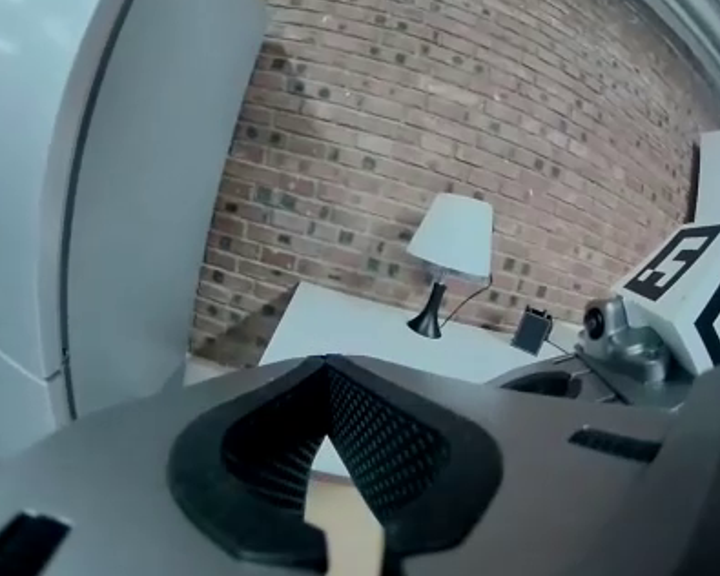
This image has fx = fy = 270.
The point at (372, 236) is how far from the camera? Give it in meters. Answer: 0.817
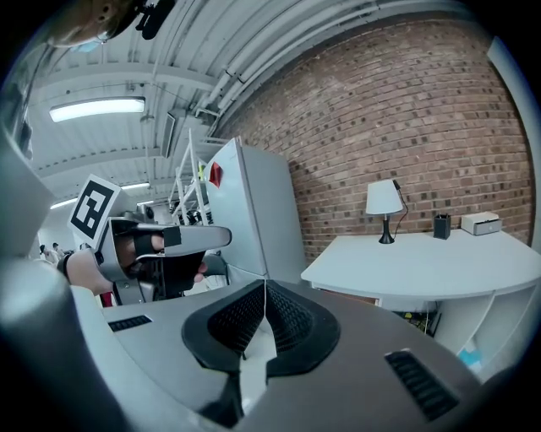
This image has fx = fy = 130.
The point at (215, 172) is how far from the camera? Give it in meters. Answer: 0.804
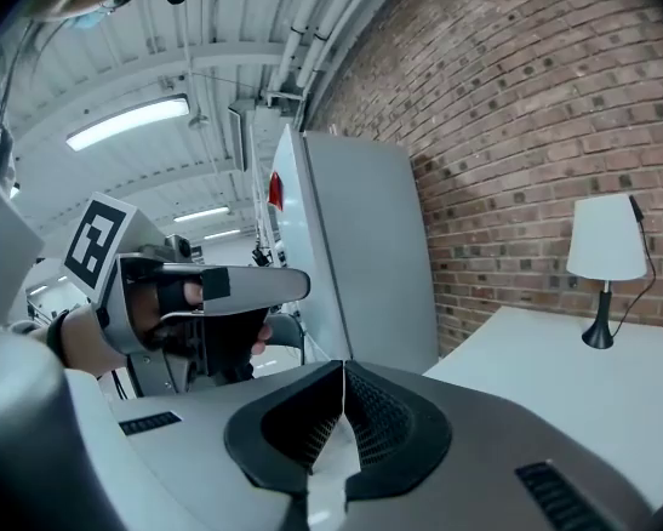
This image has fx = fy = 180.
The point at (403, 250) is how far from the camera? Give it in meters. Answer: 0.702
